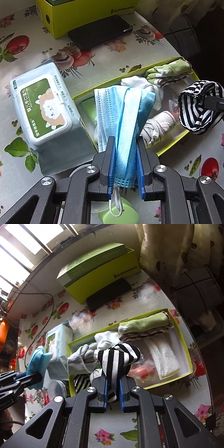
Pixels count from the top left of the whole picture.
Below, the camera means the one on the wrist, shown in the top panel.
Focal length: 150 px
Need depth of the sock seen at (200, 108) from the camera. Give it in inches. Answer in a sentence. The estimated depth of the sock seen at (200, 108) from the camera is 7.5 in.
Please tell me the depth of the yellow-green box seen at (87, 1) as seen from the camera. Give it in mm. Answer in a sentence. Relative to the camera, the yellow-green box seen at (87, 1) sits at a depth of 256 mm.
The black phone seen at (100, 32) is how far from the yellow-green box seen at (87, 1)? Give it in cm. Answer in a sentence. The yellow-green box seen at (87, 1) and the black phone seen at (100, 32) are 9.1 cm apart.
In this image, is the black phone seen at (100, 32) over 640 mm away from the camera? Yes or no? No.
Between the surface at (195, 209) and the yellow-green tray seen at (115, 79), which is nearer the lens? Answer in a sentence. For the yellow-green tray seen at (115, 79) versus the surface at (195, 209), closer to the camera is the surface at (195, 209).
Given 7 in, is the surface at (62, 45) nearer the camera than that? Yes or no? No.
